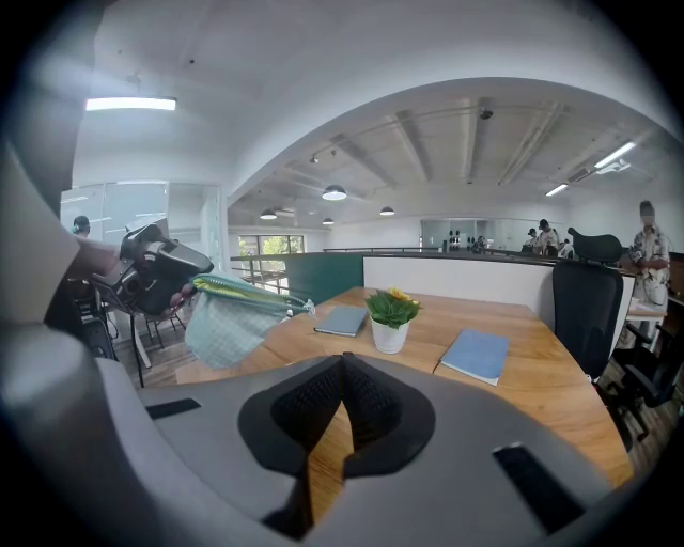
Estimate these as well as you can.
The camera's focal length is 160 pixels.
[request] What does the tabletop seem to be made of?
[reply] The tabletop seems to be made of wood.
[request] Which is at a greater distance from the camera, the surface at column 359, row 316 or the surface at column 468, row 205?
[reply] the surface at column 468, row 205
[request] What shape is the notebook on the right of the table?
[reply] Rectangular
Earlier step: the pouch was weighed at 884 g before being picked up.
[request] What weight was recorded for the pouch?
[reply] 884 g
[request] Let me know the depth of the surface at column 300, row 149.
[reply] 143.9 centimetres
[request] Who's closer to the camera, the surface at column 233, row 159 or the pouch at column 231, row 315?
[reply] the pouch at column 231, row 315
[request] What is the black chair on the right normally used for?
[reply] Sitting at a desk
